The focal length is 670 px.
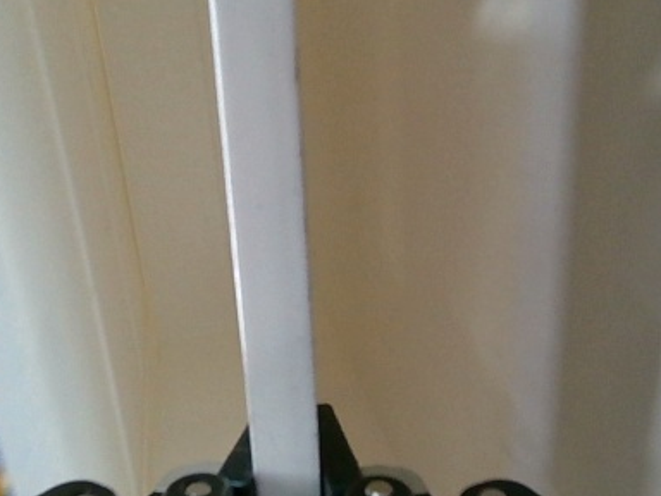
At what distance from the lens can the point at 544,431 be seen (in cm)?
18.7

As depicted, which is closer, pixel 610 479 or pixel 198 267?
pixel 610 479

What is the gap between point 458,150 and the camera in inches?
8.70

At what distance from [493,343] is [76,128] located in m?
0.177

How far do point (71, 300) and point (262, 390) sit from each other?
11.9 cm

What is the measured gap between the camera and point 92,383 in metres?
0.225

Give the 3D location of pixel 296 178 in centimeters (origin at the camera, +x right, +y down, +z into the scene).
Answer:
(-0.5, -1.1, 10.8)

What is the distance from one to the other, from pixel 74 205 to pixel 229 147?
15.4cm

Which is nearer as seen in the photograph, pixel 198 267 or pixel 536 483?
pixel 536 483

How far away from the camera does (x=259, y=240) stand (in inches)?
4.36

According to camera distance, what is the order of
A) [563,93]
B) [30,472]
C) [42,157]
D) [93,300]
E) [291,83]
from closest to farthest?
[291,83] < [563,93] < [30,472] < [42,157] < [93,300]

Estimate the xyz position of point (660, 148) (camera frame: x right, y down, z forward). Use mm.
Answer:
(103, -31, 205)

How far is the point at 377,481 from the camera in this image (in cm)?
12.5

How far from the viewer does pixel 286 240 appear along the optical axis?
4.38 inches

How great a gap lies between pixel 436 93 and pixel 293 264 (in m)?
0.145

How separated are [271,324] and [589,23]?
14.7 cm

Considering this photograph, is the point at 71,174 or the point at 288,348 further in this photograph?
the point at 71,174

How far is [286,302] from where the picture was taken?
11.5 cm

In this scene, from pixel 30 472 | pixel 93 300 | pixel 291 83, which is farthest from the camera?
pixel 93 300

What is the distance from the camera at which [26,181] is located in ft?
0.594

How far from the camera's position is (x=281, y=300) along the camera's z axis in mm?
115

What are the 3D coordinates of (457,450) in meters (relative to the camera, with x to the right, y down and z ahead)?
(0.049, 0.078, 0.262)

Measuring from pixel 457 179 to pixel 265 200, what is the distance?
0.430 feet
